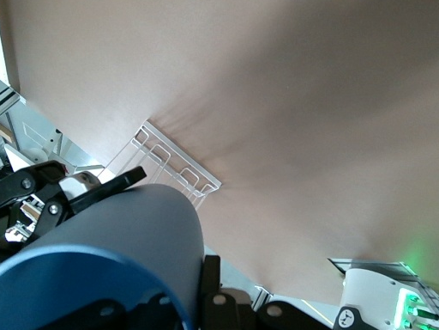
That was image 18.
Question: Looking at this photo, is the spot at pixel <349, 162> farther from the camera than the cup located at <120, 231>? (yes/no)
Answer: Yes

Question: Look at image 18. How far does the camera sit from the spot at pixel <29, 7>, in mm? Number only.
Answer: 632

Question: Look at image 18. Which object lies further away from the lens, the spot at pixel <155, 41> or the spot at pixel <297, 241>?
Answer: spot at pixel <297, 241>

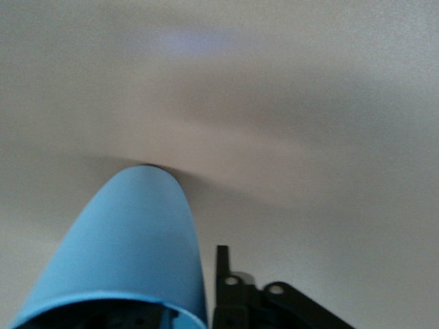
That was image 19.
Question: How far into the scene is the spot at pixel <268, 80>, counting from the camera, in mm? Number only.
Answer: 158

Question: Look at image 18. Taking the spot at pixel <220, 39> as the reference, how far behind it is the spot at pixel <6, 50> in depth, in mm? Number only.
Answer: 406

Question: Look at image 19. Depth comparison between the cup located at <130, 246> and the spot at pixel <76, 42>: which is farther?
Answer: spot at pixel <76, 42>

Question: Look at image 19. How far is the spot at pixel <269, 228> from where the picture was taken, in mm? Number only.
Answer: 211

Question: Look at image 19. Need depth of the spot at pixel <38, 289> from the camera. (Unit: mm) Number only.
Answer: 93

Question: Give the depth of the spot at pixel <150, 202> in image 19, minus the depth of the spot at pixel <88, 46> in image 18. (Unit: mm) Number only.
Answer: -495

